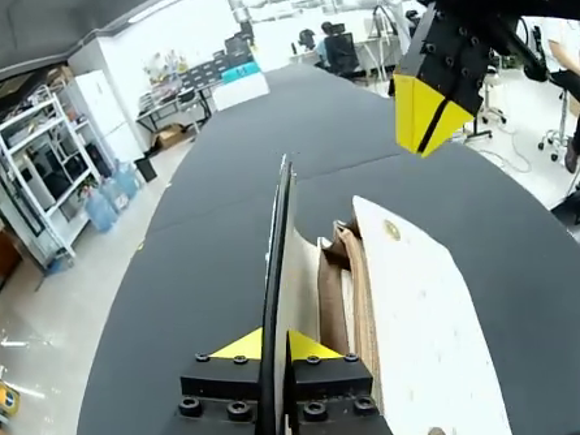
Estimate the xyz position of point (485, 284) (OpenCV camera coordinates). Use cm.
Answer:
(21.3, 6.8, 23.7)

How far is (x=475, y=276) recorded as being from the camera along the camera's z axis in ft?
0.82

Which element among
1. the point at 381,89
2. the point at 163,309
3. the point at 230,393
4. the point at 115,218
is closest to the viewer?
the point at 230,393

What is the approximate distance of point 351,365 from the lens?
0.255ft

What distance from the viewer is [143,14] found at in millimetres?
4069

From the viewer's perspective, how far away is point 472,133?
1.91 meters

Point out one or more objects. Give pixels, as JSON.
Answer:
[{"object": "bag", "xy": [423, 348]}]

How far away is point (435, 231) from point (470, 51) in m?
0.26

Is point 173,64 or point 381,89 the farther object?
point 173,64

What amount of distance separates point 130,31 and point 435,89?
264.86 inches

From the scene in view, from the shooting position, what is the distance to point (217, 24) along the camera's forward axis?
4442 millimetres

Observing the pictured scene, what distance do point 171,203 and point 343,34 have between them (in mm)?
4663

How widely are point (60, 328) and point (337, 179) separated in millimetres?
2637

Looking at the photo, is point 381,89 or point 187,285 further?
point 381,89

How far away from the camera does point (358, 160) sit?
0.52 meters

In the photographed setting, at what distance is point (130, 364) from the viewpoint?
283mm

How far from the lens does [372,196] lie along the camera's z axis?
1.369 ft

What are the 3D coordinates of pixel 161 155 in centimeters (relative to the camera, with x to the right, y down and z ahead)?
(-235.4, -117.8, 463.8)
